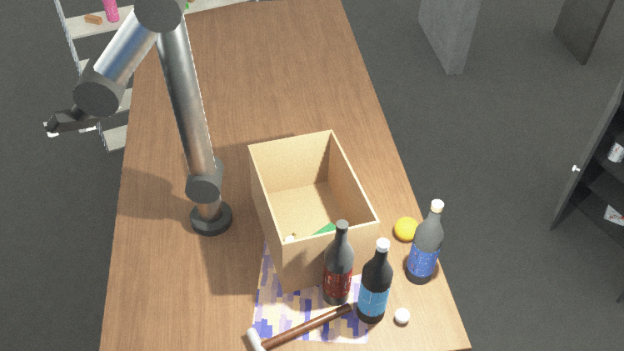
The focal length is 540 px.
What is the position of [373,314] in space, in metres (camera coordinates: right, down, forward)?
(0.160, 0.360, 1.399)

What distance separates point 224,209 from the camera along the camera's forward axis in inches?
65.38

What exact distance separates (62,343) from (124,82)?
1308 millimetres

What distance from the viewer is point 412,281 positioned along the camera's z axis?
152.0cm

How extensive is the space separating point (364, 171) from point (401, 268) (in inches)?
15.99

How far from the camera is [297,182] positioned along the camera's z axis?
175.8cm

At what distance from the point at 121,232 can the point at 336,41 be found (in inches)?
50.55

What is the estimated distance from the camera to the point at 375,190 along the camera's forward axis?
1779mm

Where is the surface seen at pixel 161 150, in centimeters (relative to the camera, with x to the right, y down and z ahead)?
(-51.9, -8.6, 189.1)

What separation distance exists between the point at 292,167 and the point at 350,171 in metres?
0.239

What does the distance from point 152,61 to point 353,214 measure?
1190 millimetres

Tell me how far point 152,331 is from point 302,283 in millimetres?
405

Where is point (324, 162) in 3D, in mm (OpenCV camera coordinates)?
(40, -40, 1734)

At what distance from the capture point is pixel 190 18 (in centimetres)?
251.8

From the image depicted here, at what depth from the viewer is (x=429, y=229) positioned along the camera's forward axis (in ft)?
4.521

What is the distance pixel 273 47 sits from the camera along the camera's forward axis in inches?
93.26

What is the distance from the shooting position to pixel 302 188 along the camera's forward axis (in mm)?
1773

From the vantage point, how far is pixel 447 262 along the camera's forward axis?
237.4cm
